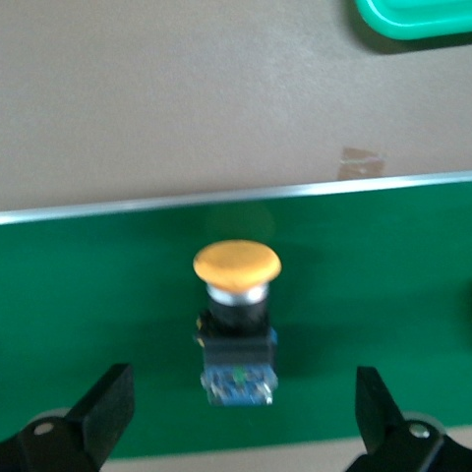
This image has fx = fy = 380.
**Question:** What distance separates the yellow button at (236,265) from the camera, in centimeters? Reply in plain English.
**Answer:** From where the picture was taken, the yellow button at (236,265) is about 17.7 centimeters away.

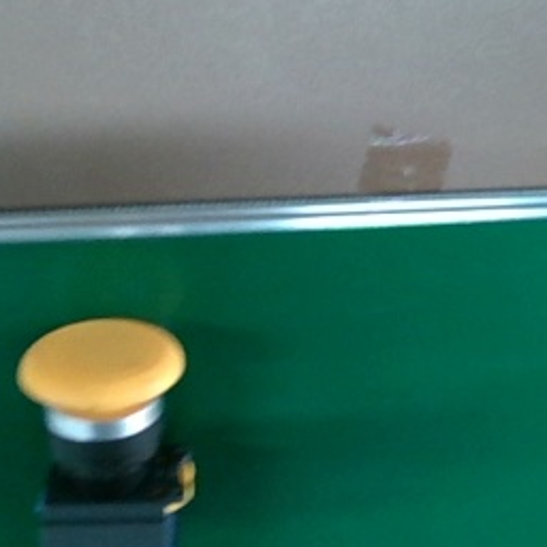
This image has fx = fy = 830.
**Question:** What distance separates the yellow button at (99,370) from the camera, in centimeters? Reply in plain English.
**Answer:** From where the picture was taken, the yellow button at (99,370) is about 20.0 centimeters away.

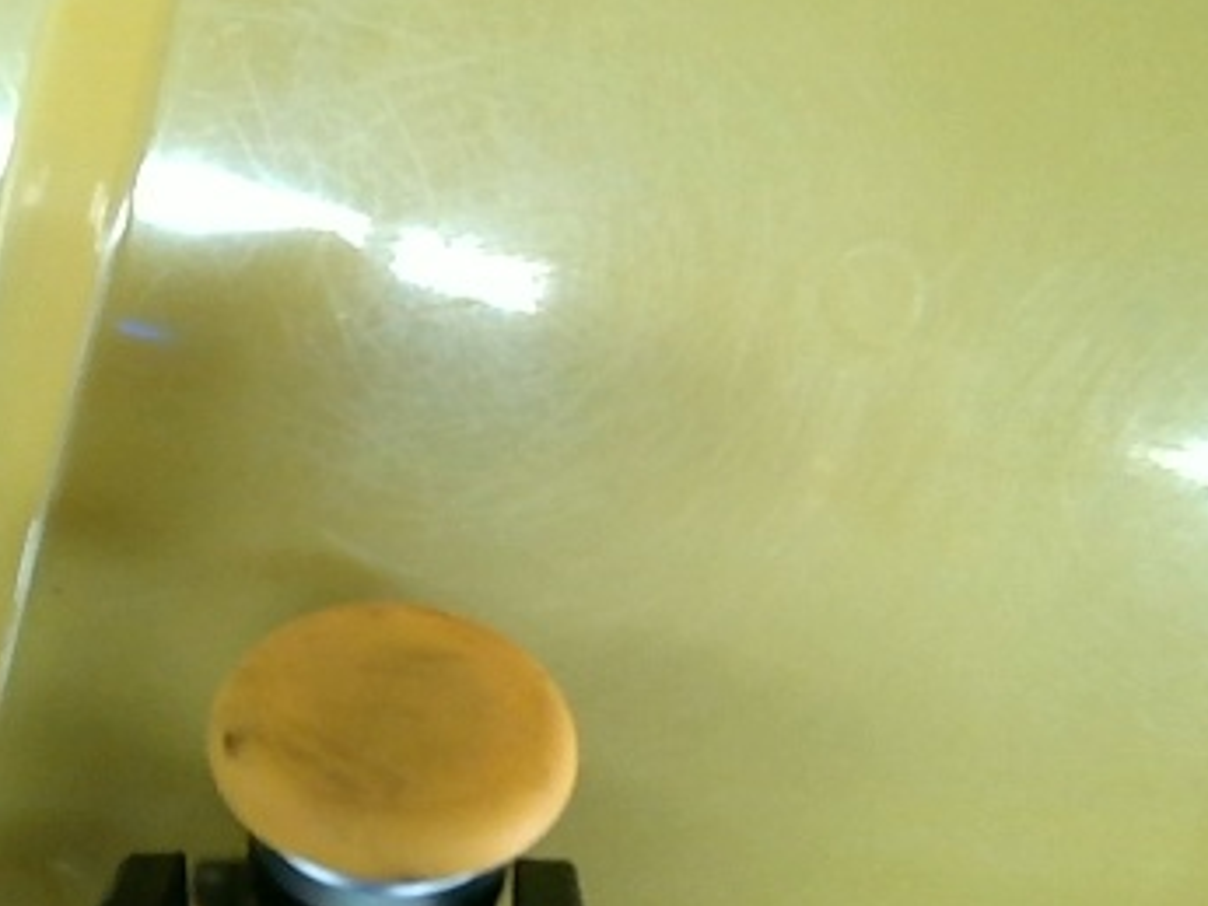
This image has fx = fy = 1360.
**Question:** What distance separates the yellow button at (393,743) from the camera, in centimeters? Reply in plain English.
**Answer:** From where the picture was taken, the yellow button at (393,743) is about 14.4 centimeters away.

